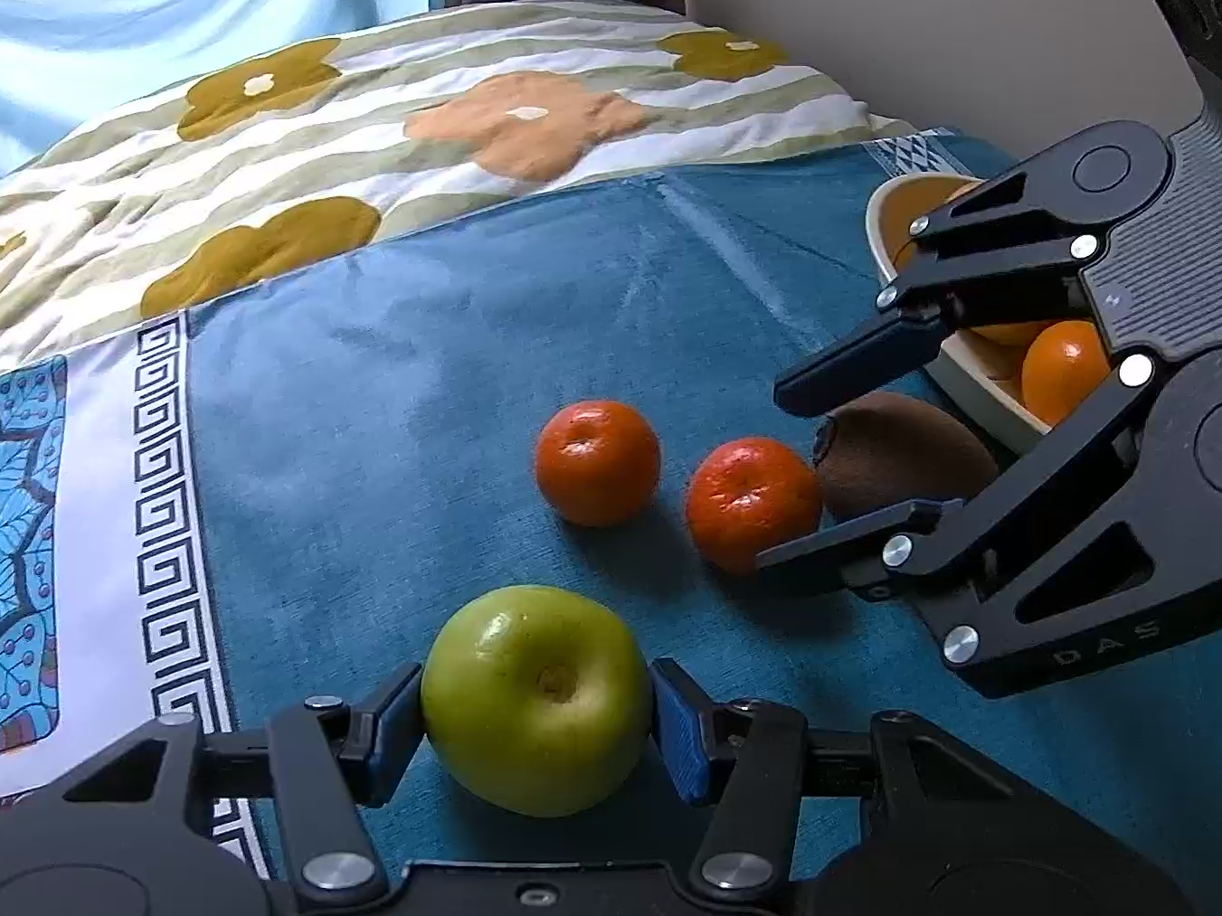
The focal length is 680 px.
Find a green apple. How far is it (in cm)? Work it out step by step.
Pixel: (536, 697)
Edge pixels: (421, 701), (650, 701)
Size in pixels = 650 - 421 = 229 px
Physical size: about 4.7 cm
Distance from the camera = focal length * physical size / size in pixels = 680 * 4.7 / 229 = 14.0 cm
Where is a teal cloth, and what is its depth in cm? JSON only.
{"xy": [515, 331], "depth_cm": 25.3}
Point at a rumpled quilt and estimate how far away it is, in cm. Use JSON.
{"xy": [386, 104], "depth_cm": 75.6}
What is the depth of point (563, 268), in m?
0.272
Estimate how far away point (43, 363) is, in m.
0.251
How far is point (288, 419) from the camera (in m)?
0.234
